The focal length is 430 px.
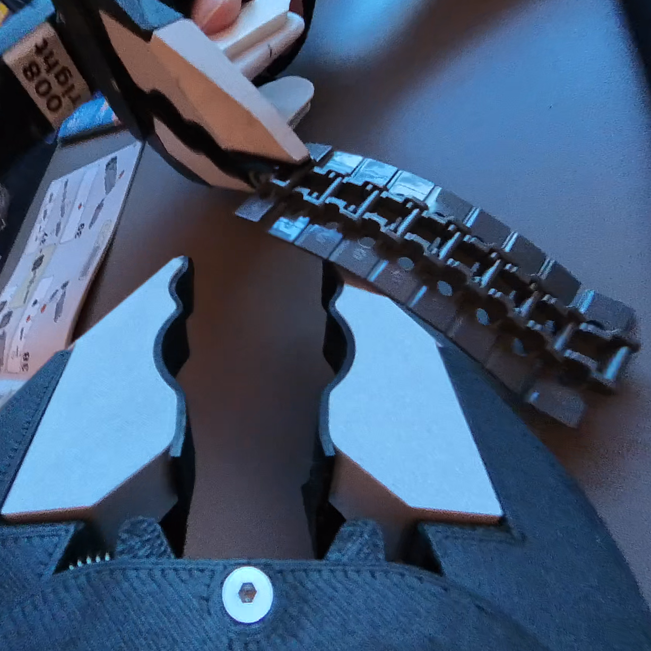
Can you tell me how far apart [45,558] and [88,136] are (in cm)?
39.4

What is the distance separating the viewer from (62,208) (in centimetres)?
31.1

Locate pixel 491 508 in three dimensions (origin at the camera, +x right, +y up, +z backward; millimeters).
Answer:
(23, -26, -70)

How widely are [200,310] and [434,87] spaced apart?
0.472ft

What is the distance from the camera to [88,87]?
7.97 inches

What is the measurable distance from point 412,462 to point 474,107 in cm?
15.2

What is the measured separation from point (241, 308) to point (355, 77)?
0.13 m

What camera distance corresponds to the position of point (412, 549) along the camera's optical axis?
69 millimetres

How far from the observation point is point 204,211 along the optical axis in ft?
0.75

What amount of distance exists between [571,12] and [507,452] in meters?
0.17

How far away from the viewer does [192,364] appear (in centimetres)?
19.2

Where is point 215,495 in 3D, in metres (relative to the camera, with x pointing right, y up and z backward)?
(-0.043, -0.064, -0.163)

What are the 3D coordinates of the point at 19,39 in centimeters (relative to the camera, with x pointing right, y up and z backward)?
(-13.9, 13.0, -16.6)

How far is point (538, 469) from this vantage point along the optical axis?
7.6 cm

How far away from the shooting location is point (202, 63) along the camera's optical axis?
0.12 metres

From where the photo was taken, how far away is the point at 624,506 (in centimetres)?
11.5

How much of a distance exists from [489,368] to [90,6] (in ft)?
0.61

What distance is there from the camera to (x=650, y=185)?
0.447 ft
